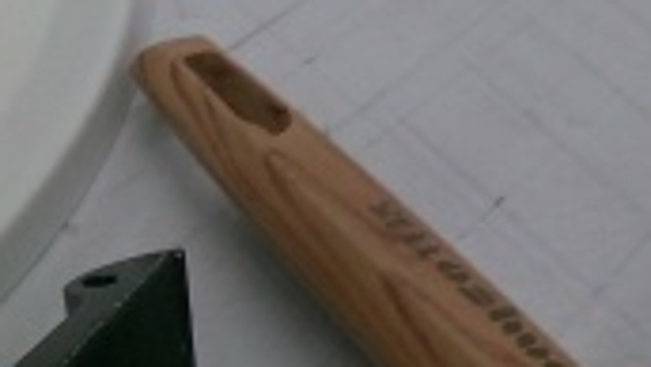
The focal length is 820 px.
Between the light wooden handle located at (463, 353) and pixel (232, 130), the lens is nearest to the light wooden handle located at (463, 353).
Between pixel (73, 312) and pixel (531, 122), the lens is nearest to pixel (73, 312).
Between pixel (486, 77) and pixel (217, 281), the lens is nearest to pixel (217, 281).
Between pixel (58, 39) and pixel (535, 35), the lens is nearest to pixel (58, 39).
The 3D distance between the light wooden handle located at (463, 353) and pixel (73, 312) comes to 52 mm.
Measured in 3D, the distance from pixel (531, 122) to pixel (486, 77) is 13 mm.
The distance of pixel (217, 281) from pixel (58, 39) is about 48 mm.
